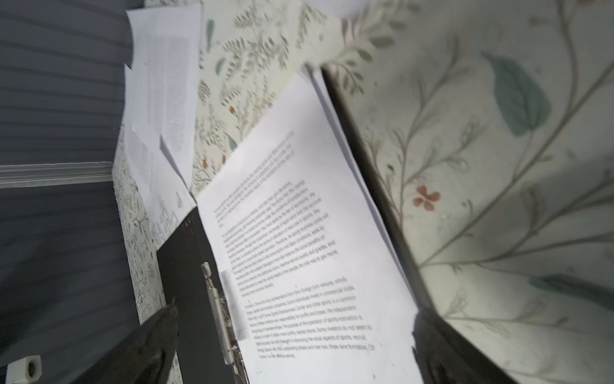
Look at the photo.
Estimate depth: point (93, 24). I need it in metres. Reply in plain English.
The range from the camera to point (93, 24) is 0.413 m.
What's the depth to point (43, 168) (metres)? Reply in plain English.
Point (43, 168) appears at a camera distance of 0.669 m.
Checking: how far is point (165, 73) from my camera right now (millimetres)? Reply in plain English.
Point (165, 73) lies at roughly 337 mm from the camera.
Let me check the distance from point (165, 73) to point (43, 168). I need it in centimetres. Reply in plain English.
In the real scene, point (165, 73) and point (43, 168) are separated by 66.2 cm, point to point.
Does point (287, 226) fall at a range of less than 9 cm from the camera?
no
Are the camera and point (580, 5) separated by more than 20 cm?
no
